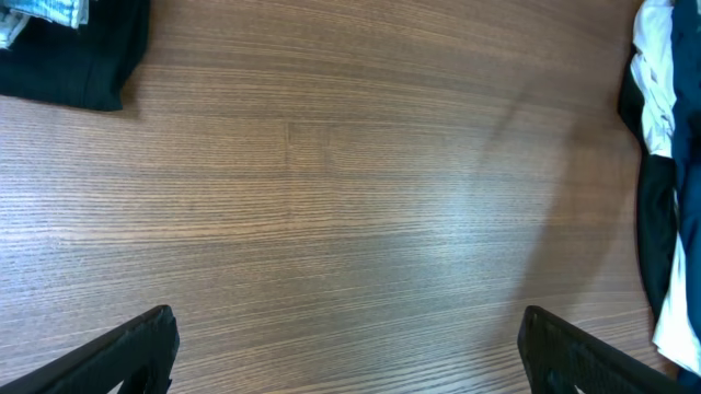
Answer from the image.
To point my fingers straight at the black garment at [67, 66], up or down in my image? Reply in plain English.
In the camera picture, the vertical way to aim at the black garment at [67, 66] is up.

Compute the distance along the gripper's forward axis from the finger tips to the black garment at [67, 66]. Reply in plain English.
The approach depth from the fingertips to the black garment at [67, 66] is about 17 cm.

Operator check: the black garment at [67, 66] left or right of TCP? Reply in plain English.
To reach the black garment at [67, 66], the hand has to go left.

